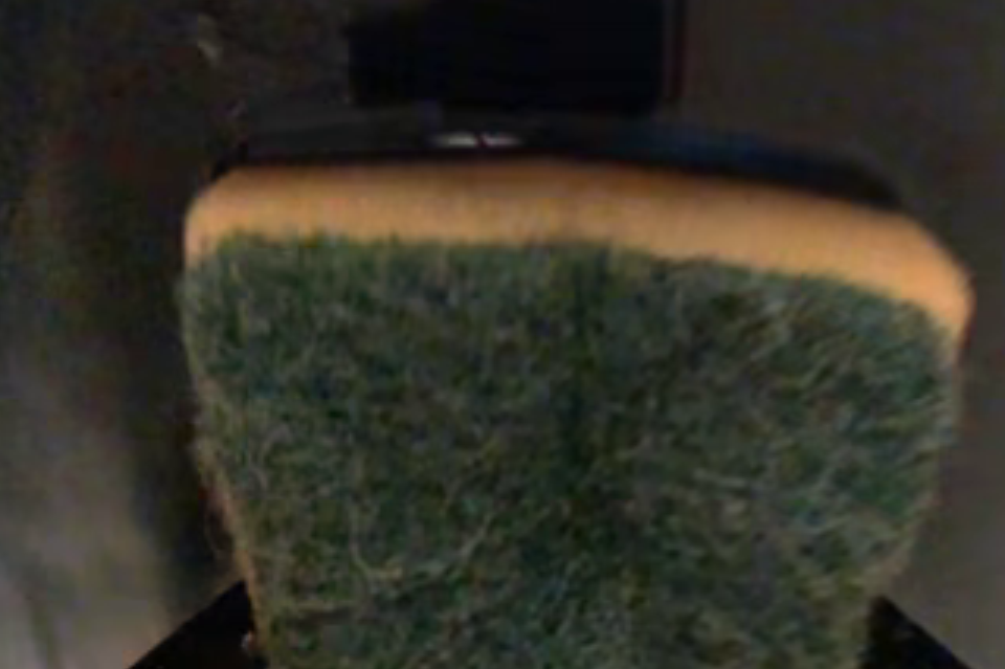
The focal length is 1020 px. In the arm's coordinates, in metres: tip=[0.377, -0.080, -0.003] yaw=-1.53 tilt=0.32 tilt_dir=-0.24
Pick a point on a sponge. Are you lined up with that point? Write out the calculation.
Sponge: at (544, 642)
Spot straight below the gripper: (547, 622)
Gap right in the image: about -0.002 m
Gap up in the image: about 0.010 m
Image right, in the arm's axes = (cos(yaw), sin(yaw)) = (cos(-1.53), sin(-1.53)) = (0.041, -0.999)
Image up, in the arm's axes = (-sin(yaw), cos(yaw)) = (0.999, 0.041)
Move = gap right * image right + gap up * image up = -0.002 * (0.041, -0.999) + 0.010 * (0.999, 0.041) = (0.010, 0.002) m
Goal = tip + move = (0.377, -0.080) + (0.010, 0.002) = (0.387, -0.078) m
Distance to move = sqrt(0.010^2 + 0.002^2) = 0.010 m
Lined up (within 0.02 m)? 0.010 < 0.02, so yes
